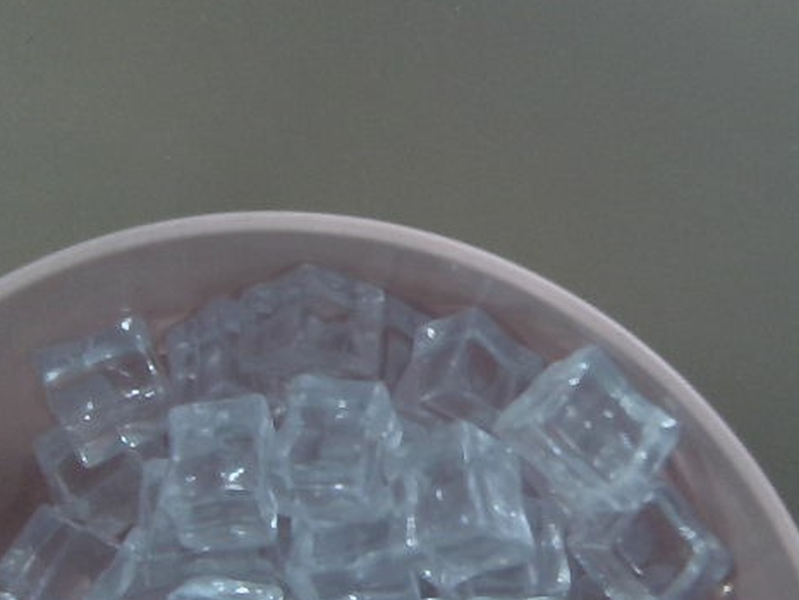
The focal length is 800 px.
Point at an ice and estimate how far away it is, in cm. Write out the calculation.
Position in the image: (593, 439)
Endpoints: (534, 382), (646, 489)
Size in pixels = sqrt((646 - 534)^2 + (489 - 382)^2) = 155 px
Physical size: about 2.8 cm
Depth = focal length * physical size / size in pixels = 800 * 2.8 / 155 = 14.5 cm
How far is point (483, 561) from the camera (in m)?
0.161
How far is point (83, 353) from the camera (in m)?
0.157
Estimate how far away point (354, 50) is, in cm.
24.1
